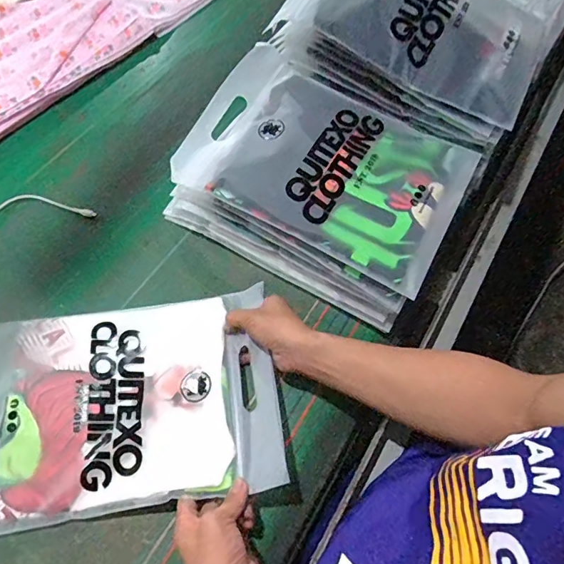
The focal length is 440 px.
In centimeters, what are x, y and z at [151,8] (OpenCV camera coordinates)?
(-25.7, -53.8, 86.5)

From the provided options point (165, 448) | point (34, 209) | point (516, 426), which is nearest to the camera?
point (516, 426)

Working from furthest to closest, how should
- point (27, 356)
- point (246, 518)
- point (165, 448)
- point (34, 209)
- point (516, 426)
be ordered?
point (34, 209) > point (27, 356) > point (165, 448) > point (246, 518) > point (516, 426)

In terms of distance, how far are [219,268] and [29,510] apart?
0.356 meters

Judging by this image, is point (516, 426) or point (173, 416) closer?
point (516, 426)

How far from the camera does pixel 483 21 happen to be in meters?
0.579

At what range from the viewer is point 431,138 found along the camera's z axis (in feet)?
2.008

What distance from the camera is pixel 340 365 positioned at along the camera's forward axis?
0.476 metres

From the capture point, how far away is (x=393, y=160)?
57.6 cm

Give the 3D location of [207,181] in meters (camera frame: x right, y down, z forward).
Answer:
(-0.097, -0.130, 0.570)

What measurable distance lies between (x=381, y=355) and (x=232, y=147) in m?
0.332

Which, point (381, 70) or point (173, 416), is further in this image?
point (381, 70)

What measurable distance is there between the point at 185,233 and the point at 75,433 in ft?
0.973

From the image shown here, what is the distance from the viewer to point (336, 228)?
0.545m

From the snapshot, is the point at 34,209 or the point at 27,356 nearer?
the point at 27,356

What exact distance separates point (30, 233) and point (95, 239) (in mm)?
94

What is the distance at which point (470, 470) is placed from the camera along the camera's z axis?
320 mm

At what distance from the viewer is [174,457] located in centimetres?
49.8

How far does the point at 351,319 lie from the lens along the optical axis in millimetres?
601

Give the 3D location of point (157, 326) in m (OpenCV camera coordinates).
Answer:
(-0.160, 0.057, 0.569)

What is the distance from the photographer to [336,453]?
1.758 ft

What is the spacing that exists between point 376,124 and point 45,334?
1.692ft

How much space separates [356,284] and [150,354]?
271mm
